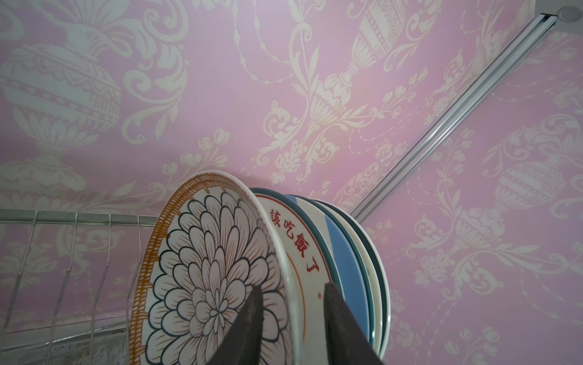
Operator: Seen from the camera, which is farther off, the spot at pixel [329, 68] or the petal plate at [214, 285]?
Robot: The spot at pixel [329, 68]
